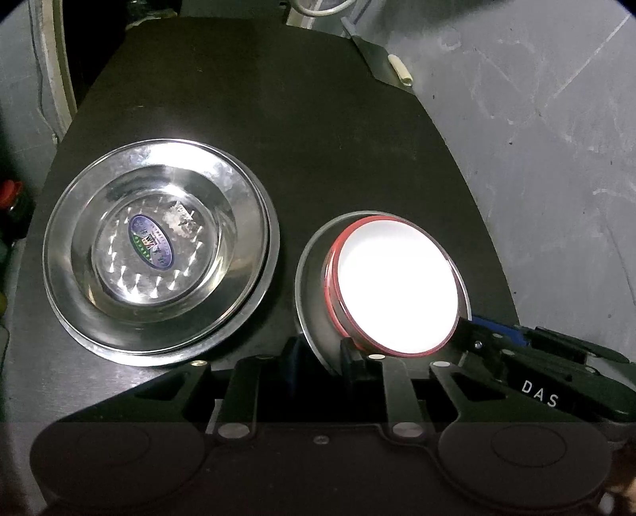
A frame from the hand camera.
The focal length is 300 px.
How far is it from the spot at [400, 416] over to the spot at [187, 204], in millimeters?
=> 201 mm
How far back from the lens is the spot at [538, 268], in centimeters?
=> 26.9 cm
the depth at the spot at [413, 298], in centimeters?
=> 16.7 cm
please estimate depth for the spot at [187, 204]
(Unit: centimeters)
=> 20.1 cm
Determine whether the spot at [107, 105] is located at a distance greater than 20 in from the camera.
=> No
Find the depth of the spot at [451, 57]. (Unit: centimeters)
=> 33.4 cm
